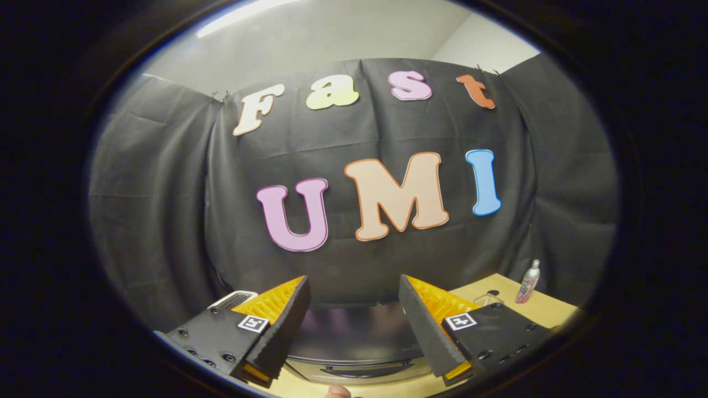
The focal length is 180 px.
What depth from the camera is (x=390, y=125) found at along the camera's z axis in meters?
0.624

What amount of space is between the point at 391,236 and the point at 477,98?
91.0 centimetres

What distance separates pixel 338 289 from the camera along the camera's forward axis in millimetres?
624

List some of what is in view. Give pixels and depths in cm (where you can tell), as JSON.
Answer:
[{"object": "toaster oven", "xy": [354, 338], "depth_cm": 34.4}, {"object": "white appliance", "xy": [232, 299], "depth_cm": 42.5}, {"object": "light wooden table", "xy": [547, 313]}, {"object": "small bottle", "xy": [528, 282]}]

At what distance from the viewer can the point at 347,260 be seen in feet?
2.039

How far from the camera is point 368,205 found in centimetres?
61.6

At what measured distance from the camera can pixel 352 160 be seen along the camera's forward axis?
0.623 meters

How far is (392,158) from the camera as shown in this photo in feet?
2.027

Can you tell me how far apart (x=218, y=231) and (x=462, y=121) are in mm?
1231

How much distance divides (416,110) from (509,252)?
85.8cm

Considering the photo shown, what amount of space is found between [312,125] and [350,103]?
192 millimetres

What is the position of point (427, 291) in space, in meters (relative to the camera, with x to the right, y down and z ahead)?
(0.049, 0.069, 0.107)

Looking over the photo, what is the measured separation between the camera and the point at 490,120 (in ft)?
1.990

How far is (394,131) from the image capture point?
0.622 meters

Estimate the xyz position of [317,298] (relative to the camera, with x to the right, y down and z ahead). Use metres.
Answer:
(-0.162, 0.424, 0.627)
